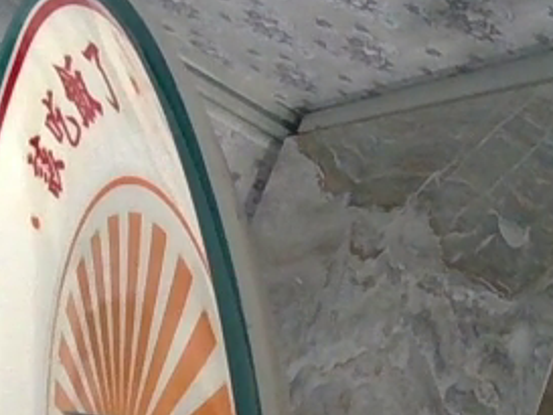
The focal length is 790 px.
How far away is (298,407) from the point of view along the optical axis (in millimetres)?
554

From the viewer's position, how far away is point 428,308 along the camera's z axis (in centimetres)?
48.8

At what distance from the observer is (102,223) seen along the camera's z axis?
0.18 meters

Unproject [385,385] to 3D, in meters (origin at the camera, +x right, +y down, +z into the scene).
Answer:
(0.068, 0.111, 0.488)

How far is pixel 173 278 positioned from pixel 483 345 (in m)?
0.33

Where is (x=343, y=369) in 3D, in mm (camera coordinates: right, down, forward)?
(45, 110, 531)

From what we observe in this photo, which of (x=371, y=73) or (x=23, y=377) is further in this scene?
(x=371, y=73)

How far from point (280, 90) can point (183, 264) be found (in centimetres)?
64.8

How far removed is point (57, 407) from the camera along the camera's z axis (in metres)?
0.20

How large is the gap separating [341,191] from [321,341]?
132 mm

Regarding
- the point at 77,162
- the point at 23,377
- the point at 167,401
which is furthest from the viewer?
the point at 23,377

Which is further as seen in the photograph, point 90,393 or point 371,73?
point 371,73

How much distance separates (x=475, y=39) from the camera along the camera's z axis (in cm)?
55.3

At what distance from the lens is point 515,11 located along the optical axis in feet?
1.65

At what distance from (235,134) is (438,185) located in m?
0.32

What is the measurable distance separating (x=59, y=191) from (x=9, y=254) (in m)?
0.04

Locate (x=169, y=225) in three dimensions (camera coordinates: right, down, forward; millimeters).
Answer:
(-20, 3, 146)

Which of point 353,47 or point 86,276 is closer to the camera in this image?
point 86,276

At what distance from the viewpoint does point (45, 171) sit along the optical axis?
19.8 centimetres

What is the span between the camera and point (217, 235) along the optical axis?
84 millimetres

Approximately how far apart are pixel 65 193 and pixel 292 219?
0.50 metres

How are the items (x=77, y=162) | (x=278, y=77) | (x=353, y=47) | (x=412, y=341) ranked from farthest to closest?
(x=278, y=77), (x=353, y=47), (x=412, y=341), (x=77, y=162)

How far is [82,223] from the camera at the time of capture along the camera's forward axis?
0.19m
